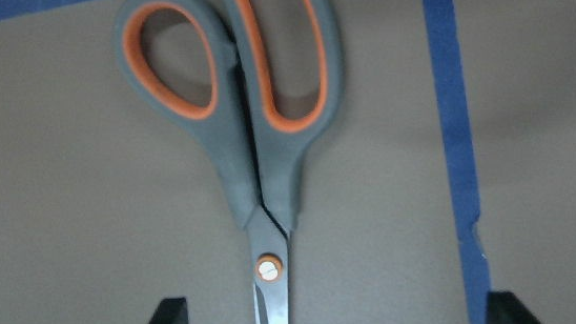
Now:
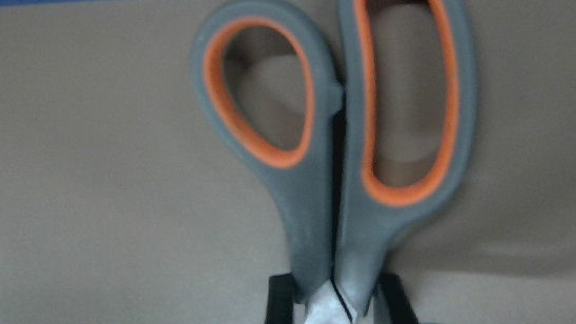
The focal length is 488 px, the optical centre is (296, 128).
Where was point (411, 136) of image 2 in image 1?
[294, 77]
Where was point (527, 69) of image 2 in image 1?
[367, 7]
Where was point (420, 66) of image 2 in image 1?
[289, 20]
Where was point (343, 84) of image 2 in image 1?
[234, 41]
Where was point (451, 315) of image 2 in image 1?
[357, 215]
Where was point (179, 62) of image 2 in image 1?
[97, 54]
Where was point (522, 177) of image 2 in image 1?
[384, 91]
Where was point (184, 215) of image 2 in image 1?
[127, 183]
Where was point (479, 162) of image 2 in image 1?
[350, 87]
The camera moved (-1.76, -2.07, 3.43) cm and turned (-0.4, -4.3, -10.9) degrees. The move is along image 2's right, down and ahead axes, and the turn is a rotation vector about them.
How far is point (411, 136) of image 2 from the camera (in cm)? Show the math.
Match in image 1: (294, 77)
Lens distortion: small
Corrected for the turn = (294, 77) rotated by (0.4, 4.3, 10.9) degrees = (341, 77)
Parallax in x = 341 - 411 = -70 px
Pixels from centre = 341 - 296 = 45 px
Depth = (focal length · move right - pixels from centre · move ahead) / parallax = (488 · (-1.76) - 45 · 3.43) / (-70) = (-858.88 - 154.35) / (-70) = -1013.23 / (-70) = 14.5 cm
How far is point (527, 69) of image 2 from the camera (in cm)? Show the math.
Match in image 1: (367, 7)
Lens distortion: small
Corrected for the turn = (367, 7) rotated by (0.4, 4.3, 10.9) degrees = (427, 21)
Parallax in x = 427 - 527 = -100 px
Pixels from centre = 427 - 296 = 131 px
Depth = (focal length · move right - pixels from centre · move ahead) / parallax = (488 · (-1.76) - 131 · 3.43) / (-100) = (-858.88 - 449.33) / (-100) = -1308.21 / (-100) = 13.1 cm
